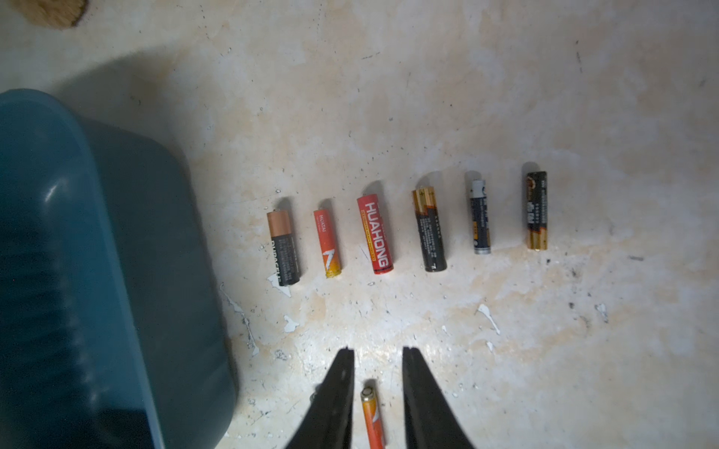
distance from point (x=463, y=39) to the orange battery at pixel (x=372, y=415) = 9.2 in
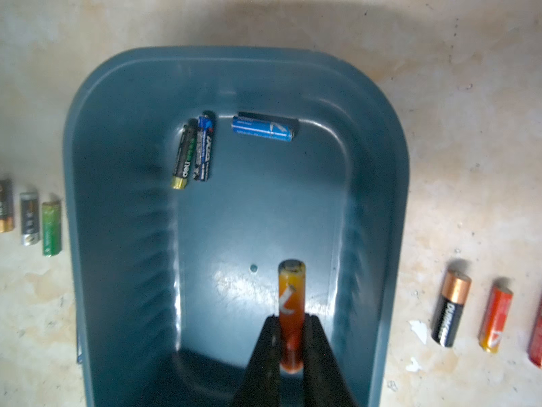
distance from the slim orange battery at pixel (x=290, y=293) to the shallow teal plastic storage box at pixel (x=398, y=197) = 2.2 in
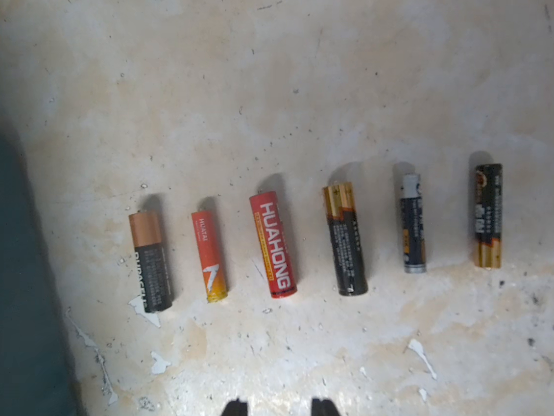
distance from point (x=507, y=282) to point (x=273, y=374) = 4.7 in
